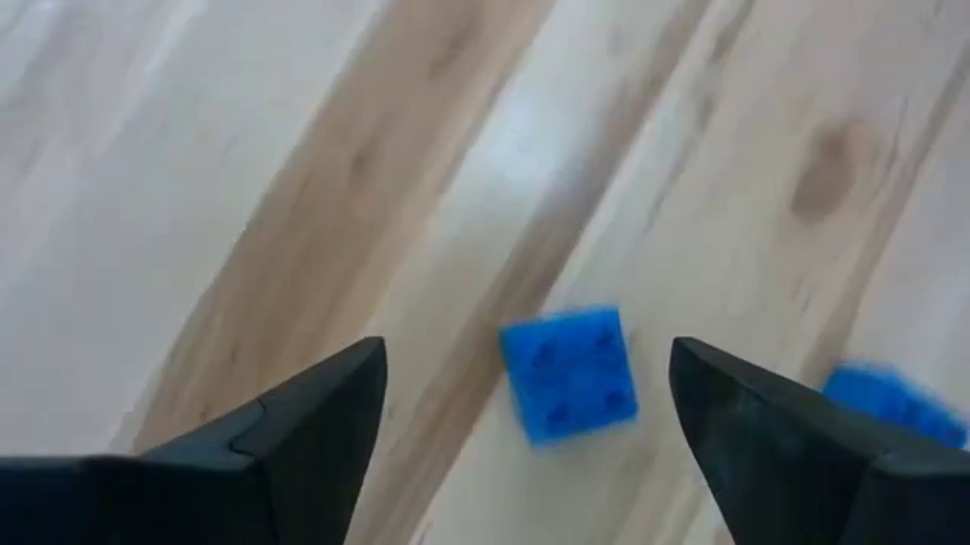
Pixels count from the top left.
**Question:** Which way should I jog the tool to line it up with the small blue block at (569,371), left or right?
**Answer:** right

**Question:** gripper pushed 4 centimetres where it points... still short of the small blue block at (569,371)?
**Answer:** No.

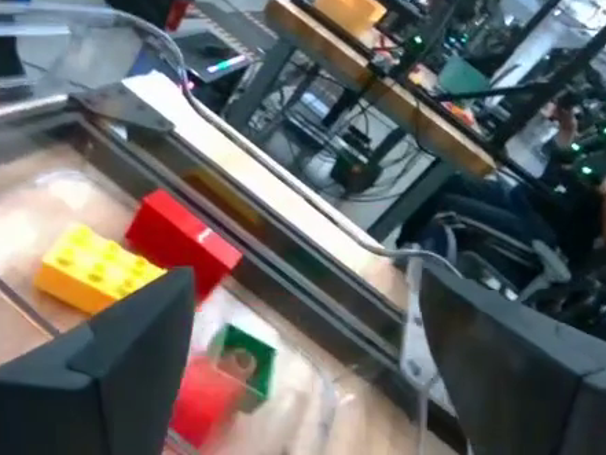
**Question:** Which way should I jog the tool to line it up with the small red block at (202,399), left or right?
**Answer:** left

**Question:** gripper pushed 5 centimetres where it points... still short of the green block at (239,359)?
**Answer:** Yes.

